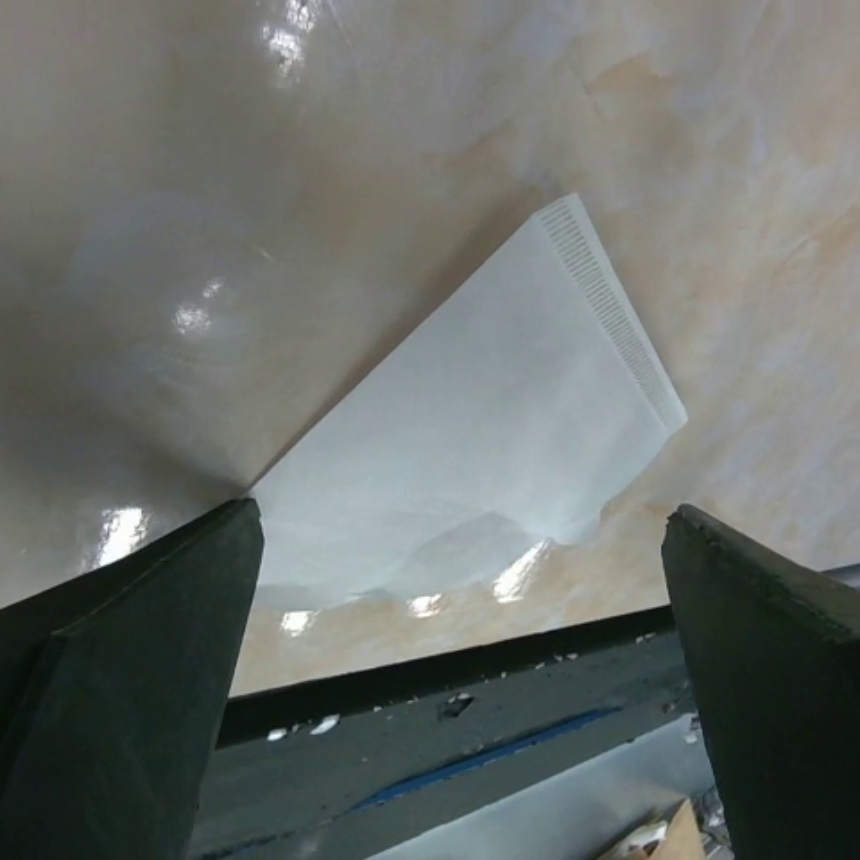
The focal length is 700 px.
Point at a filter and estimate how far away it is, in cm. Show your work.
Position in the image: (527, 402)
Edges: (322, 606), (631, 307)
Apparent span = √((631 - 322)² + (606 - 307)²) = 430 px
Real span ≈ 11.3 cm
Distance from the camera = focal length × real span / apparent span = 700 × 11.3 / 430 = 18.4 cm
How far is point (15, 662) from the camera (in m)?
0.070
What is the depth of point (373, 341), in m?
0.140
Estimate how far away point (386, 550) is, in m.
0.187
